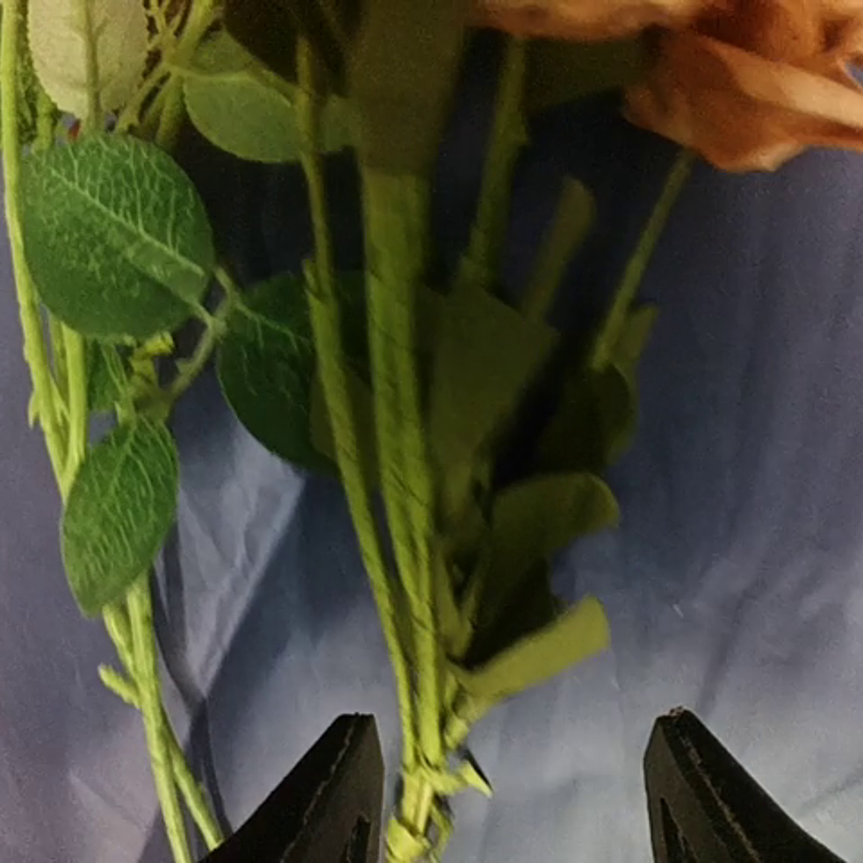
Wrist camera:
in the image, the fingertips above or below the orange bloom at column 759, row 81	Below.
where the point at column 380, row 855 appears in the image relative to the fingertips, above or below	Below.
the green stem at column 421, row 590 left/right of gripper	Left.
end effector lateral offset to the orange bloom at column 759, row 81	2.9 cm right.
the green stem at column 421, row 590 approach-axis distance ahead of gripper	1.5 cm.
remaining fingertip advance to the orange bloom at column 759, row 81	1.8 cm.
